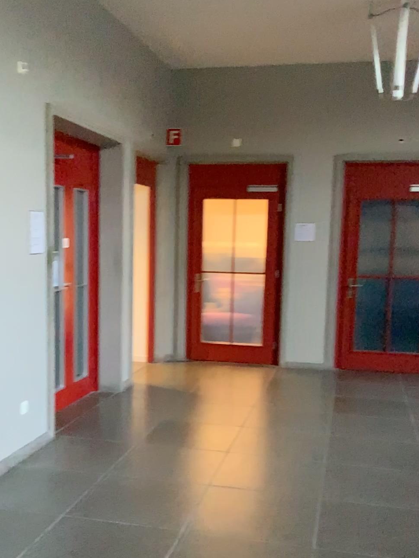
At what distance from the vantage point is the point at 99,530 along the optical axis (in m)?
3.57

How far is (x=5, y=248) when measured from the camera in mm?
4543

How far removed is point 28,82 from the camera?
15.5ft

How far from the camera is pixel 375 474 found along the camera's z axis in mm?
4539

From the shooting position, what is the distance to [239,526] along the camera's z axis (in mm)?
3668

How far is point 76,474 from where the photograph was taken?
438cm

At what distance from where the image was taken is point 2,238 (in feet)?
14.7
